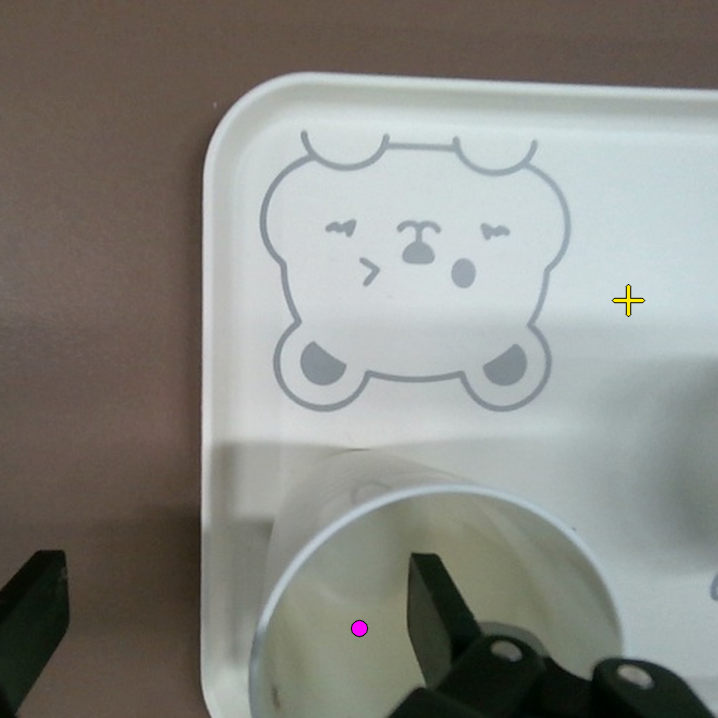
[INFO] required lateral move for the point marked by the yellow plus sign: Right.
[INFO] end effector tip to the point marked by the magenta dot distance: 51 millimetres.
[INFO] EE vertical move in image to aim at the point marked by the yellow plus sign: Up.
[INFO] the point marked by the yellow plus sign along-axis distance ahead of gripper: 37 millimetres.
